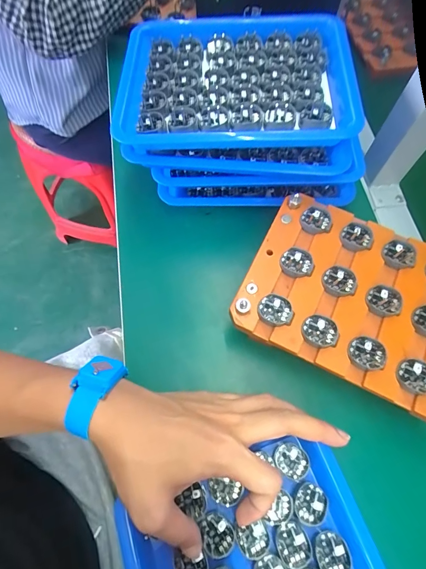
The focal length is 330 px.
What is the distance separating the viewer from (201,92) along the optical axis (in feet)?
1.050

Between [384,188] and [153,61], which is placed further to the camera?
[384,188]

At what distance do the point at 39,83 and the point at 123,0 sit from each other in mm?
297

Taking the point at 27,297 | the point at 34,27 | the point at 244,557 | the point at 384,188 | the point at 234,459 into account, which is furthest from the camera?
the point at 27,297

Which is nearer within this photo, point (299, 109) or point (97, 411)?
point (97, 411)

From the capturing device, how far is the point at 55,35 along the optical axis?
1.462ft

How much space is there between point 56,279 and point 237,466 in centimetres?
113.7

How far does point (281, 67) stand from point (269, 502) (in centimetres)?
37.5

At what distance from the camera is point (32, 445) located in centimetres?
36.0

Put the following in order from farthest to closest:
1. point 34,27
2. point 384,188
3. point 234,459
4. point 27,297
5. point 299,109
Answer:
point 27,297
point 34,27
point 384,188
point 299,109
point 234,459

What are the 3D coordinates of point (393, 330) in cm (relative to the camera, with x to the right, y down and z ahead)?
(14.9, 3.8, 27.6)

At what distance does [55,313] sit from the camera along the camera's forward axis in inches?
46.17

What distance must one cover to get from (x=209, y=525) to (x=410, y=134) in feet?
1.288

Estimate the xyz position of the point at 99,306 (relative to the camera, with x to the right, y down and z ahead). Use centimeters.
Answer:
(-39.3, 7.5, 114.8)

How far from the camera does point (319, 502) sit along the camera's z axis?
0.265 metres

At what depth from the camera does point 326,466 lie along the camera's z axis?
0.917 feet

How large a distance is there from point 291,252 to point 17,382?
246 millimetres

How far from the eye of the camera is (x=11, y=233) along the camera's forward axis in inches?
50.31

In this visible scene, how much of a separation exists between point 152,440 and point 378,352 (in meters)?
0.185

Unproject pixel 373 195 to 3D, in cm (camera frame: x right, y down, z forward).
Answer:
(18.7, -10.4, 38.6)

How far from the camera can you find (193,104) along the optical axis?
312 mm

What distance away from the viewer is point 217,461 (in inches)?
8.84
